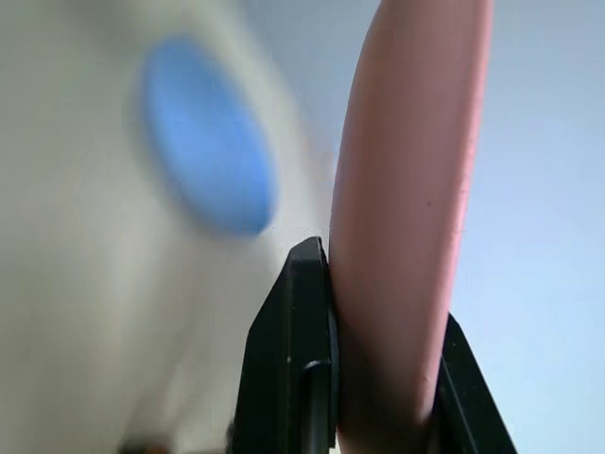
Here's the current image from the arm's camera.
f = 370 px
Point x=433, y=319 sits 56 mm from the camera.
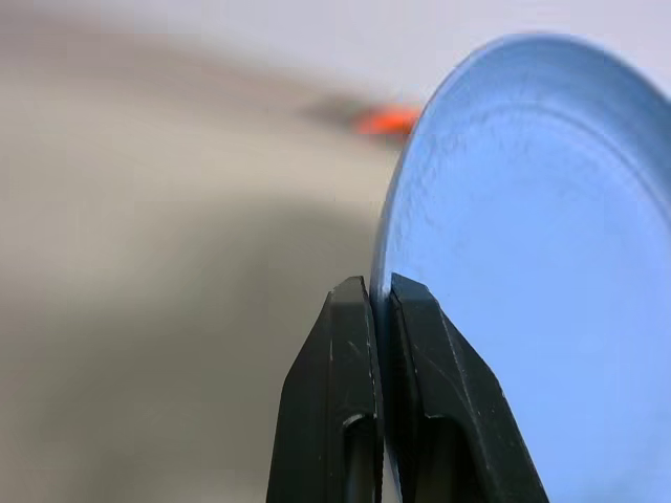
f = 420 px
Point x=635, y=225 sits 181 mm from the camera.
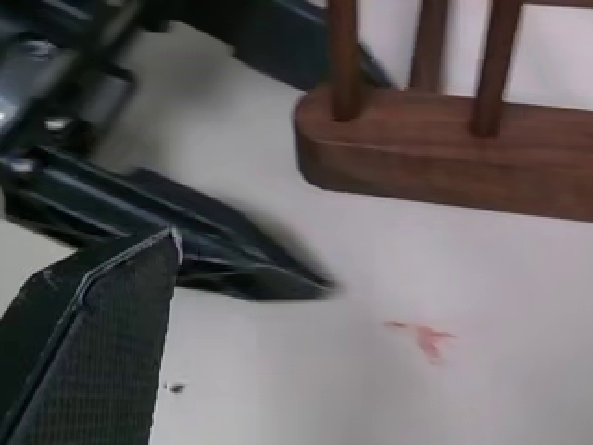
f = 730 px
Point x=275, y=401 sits 166 mm from the camera.
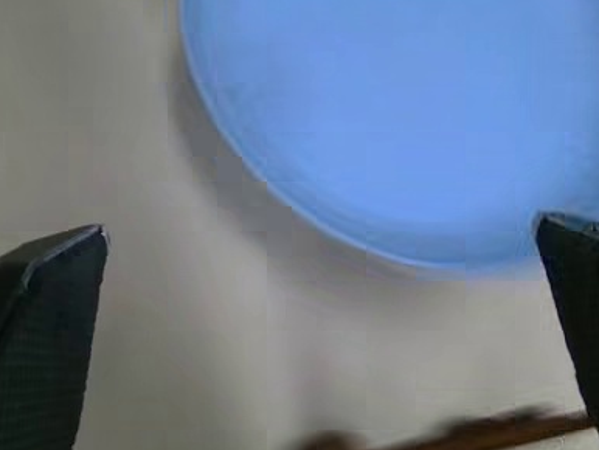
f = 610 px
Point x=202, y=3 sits 222 mm from the camera.
